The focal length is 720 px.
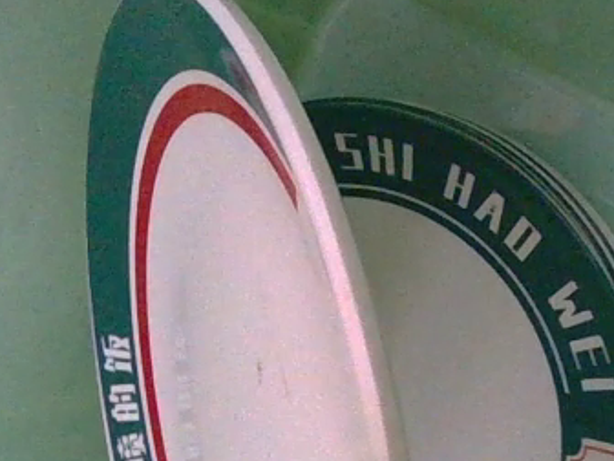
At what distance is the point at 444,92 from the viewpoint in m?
0.23

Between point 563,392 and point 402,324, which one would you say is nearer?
point 563,392

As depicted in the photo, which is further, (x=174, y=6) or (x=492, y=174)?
(x=492, y=174)

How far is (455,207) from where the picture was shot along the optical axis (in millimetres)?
186

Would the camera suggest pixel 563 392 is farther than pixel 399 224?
No

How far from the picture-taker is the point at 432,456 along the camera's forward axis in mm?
201

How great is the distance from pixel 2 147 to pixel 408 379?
0.413 feet

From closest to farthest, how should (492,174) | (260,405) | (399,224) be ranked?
(260,405)
(492,174)
(399,224)

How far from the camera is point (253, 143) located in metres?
0.13

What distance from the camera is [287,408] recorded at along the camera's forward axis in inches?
5.66

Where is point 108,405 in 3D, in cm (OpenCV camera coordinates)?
(-5.8, 5.2, 21.7)

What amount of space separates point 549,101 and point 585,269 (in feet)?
0.21

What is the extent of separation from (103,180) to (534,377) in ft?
0.40

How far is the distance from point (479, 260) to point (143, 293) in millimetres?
90

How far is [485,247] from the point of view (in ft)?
0.60

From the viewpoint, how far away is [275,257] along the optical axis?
135mm

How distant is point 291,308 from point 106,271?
0.302 ft

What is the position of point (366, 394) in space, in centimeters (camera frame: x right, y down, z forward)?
(0.6, 1.7, 7.3)

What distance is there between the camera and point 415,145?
18.9 cm

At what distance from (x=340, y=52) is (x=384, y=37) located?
0.057 ft

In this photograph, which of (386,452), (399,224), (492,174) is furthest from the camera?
(399,224)

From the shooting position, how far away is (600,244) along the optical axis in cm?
16.8

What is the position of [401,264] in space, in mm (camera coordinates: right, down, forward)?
(27, 10, 204)
